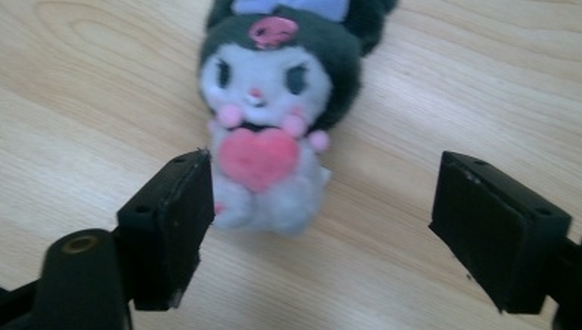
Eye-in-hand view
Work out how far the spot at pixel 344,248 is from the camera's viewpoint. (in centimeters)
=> 17.6 cm.
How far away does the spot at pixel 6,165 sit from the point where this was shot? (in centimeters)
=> 17.4 cm.
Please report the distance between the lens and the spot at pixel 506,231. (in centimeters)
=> 7.2 cm.
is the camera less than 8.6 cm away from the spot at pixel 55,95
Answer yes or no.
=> No.
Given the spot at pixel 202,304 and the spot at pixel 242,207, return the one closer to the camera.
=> The spot at pixel 242,207.
